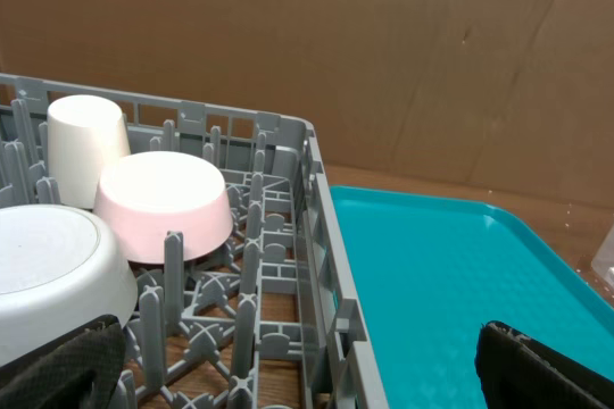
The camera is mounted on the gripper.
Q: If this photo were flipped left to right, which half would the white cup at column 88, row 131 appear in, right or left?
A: Right.
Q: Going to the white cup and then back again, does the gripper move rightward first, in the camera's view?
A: No.
